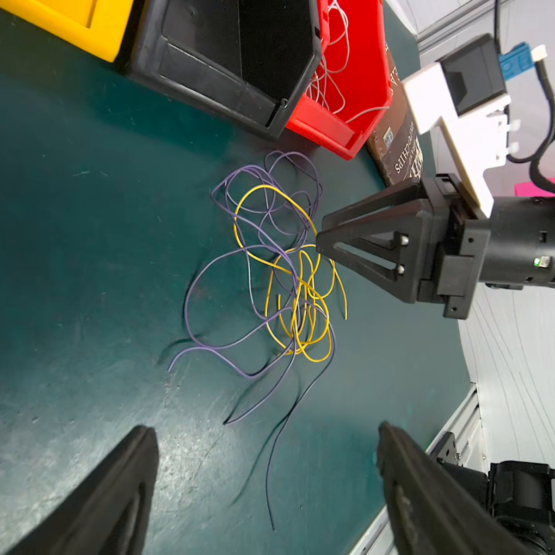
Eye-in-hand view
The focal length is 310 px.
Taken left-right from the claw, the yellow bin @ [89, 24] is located 8.8 cm left.
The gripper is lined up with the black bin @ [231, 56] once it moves 3.1 cm left and 11.9 cm up.
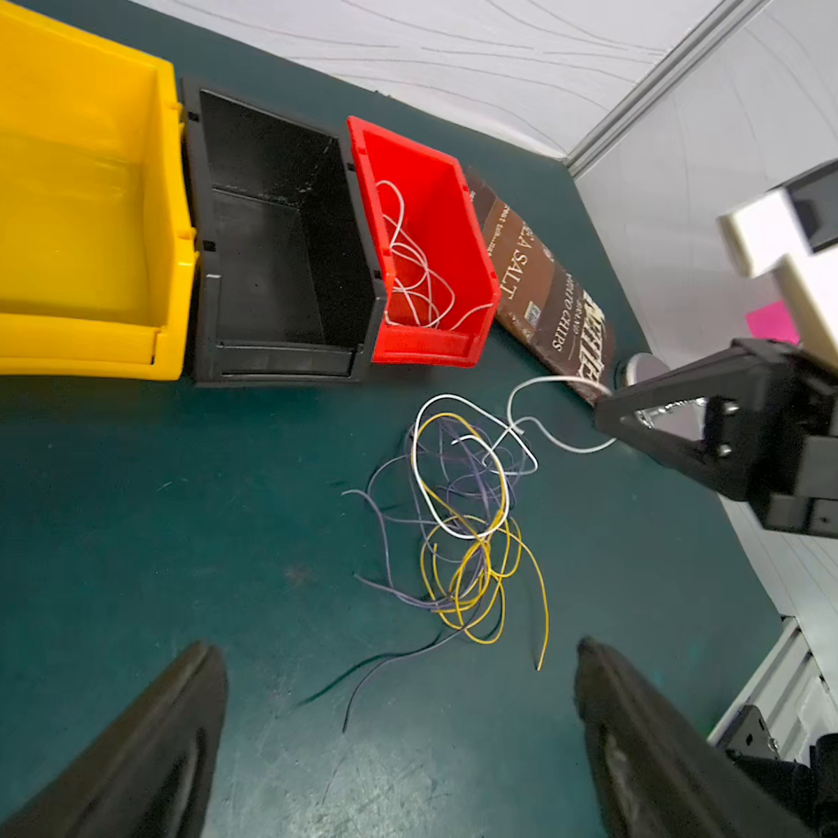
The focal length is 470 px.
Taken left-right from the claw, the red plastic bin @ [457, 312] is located 5.3 cm right.
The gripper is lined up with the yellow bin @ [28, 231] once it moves 22.3 cm left and 4.8 cm up.
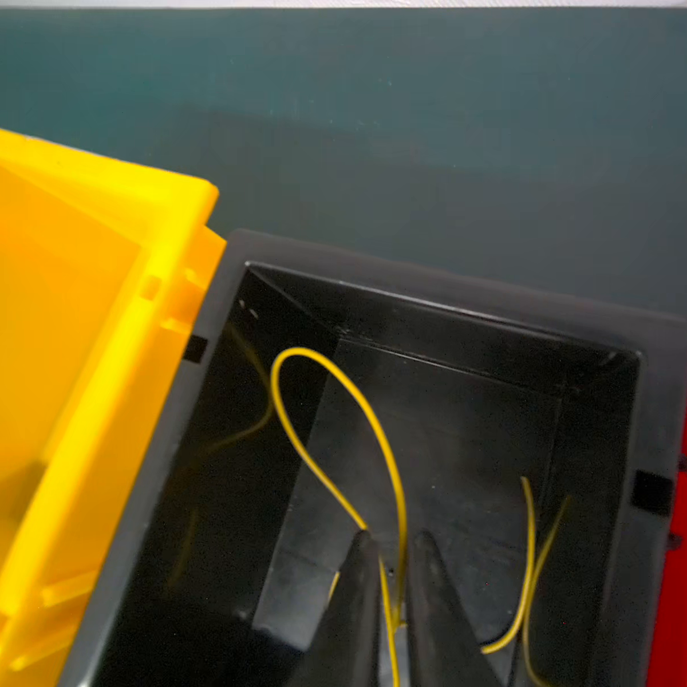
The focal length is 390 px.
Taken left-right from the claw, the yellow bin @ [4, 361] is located 17.1 cm left.
